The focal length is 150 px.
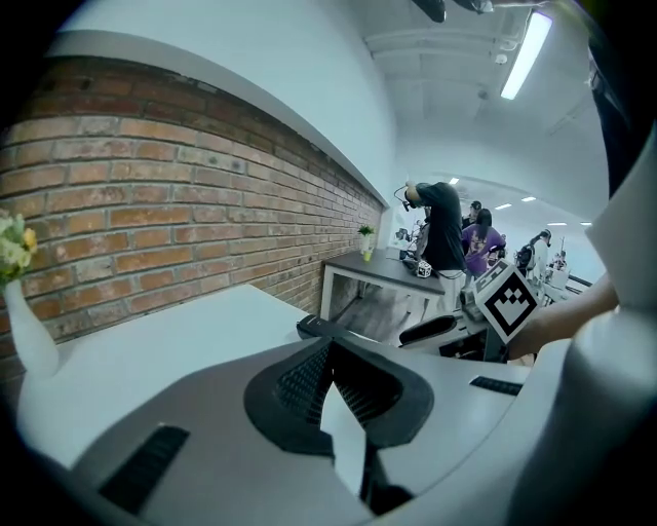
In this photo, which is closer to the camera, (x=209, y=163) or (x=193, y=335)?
(x=193, y=335)

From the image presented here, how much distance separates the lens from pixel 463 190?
2073 mm

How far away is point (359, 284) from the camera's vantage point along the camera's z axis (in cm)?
205.9

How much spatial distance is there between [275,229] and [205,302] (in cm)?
40.4

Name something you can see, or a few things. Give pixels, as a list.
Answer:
- handset (317,327)

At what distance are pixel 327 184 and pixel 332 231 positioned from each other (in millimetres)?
330

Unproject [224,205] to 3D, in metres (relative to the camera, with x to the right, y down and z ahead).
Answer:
(-0.350, -0.188, 0.442)

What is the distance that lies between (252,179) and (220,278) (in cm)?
38.2

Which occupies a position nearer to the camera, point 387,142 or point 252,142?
point 252,142

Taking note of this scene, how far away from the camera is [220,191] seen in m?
0.416

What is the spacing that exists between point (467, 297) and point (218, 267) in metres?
0.651

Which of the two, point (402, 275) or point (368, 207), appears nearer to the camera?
point (402, 275)

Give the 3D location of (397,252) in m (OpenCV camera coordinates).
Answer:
(0.789, -0.116, 1.705)

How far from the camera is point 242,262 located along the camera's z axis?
0.552m

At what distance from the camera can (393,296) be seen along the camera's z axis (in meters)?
2.275

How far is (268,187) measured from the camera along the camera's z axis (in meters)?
0.575

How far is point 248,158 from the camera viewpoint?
0.465 m

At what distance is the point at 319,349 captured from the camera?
88mm
